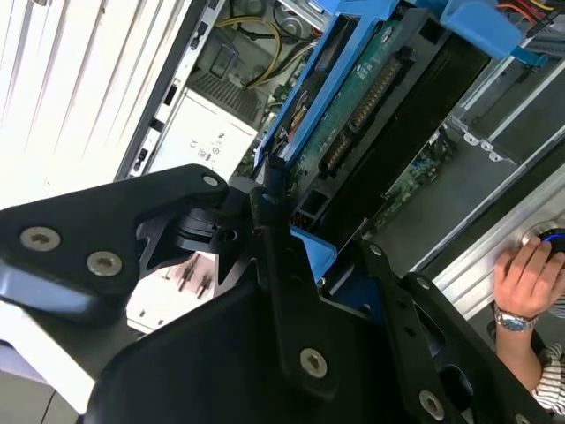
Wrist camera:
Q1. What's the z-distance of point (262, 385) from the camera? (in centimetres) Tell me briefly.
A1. Point (262, 385) is at a depth of 6.5 cm.

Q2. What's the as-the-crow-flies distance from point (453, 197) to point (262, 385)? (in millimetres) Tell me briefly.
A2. Taking depth into account, point (453, 197) and point (262, 385) are 420 mm apart.

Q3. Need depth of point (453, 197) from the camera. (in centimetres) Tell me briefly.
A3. In camera coordinates, point (453, 197) has a depth of 42.4 cm.

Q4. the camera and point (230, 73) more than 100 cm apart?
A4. No

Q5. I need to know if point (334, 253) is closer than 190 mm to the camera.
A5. Yes

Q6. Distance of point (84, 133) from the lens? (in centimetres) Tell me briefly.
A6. The camera sees point (84, 133) at a depth of 51.6 cm.

